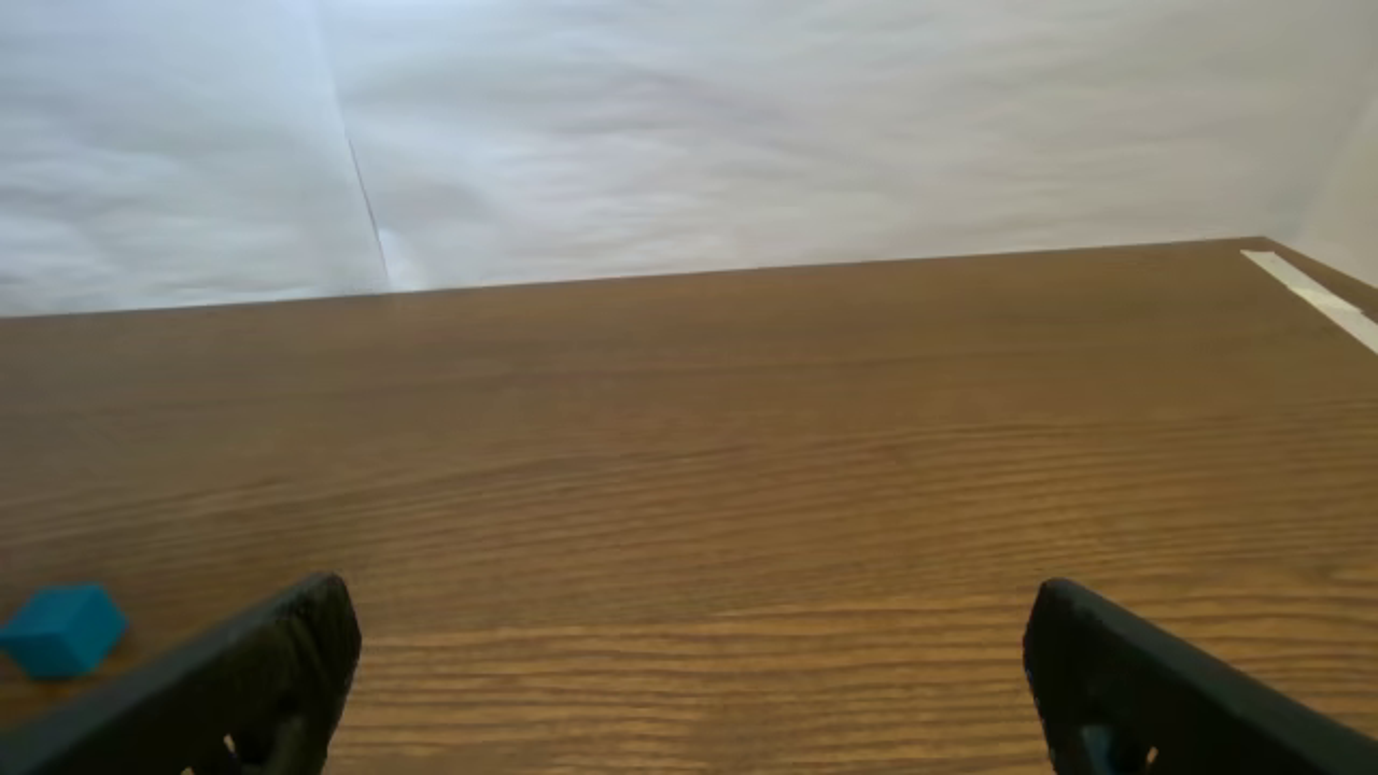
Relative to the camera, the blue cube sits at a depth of twenty-nine centimetres.
